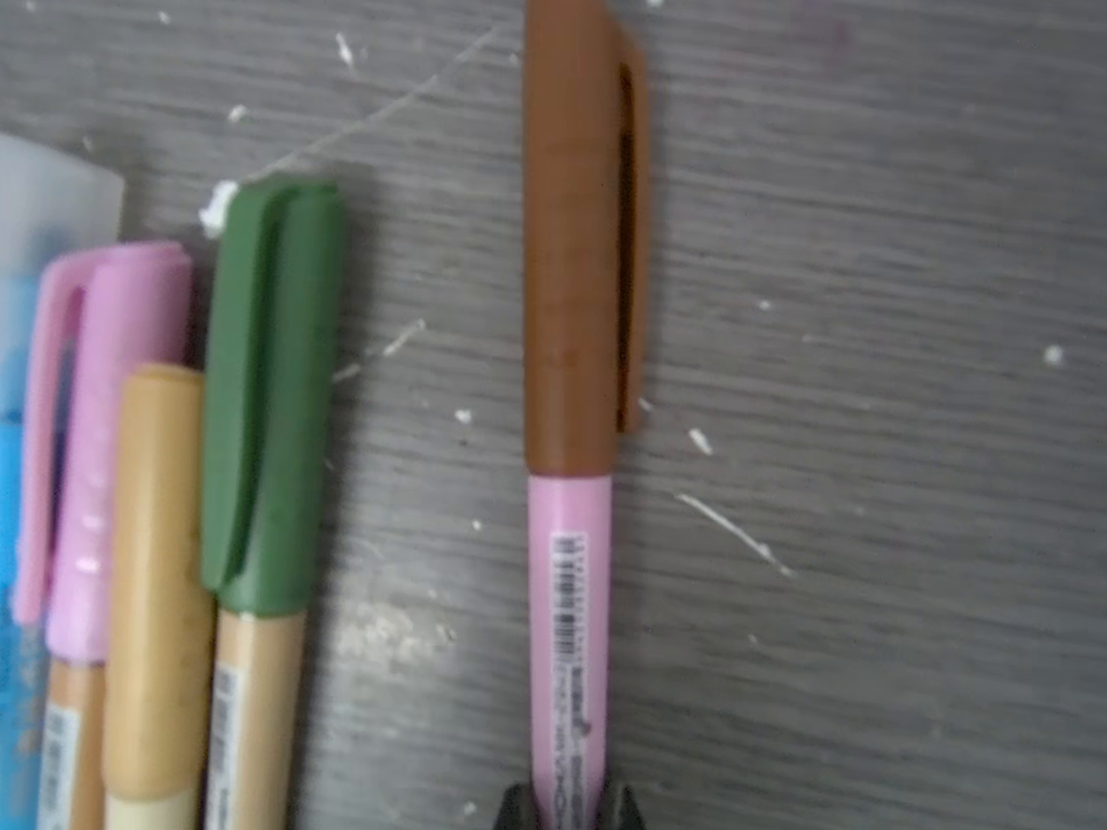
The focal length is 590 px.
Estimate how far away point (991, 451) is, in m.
0.09
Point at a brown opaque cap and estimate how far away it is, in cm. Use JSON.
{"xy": [584, 71], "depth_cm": 7.4}
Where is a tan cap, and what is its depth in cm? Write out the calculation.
Position in the image: (159, 599)
Edge pixels: (154, 798), (172, 365)
Span in pixels = √((172 − 154)² + (798 − 365)²) = 433 px
Physical span ≈ 6.0 cm
Distance = focal length × physical span ÷ span in pixels = 590 × 6.0 ÷ 433 = 8.2 cm
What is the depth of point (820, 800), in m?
0.10
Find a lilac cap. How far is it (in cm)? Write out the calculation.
Position in the image: (118, 293)
Edge pixels: (59, 659), (124, 244)
Span in pixels = √((124 − 59)² + (659 − 244)²) = 420 px
Physical span ≈ 5.7 cm
Distance = focal length × physical span ÷ span in pixels = 590 × 5.7 ÷ 420 = 8.0 cm
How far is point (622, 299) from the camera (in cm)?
8.7
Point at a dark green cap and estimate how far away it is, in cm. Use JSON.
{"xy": [283, 240], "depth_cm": 7.9}
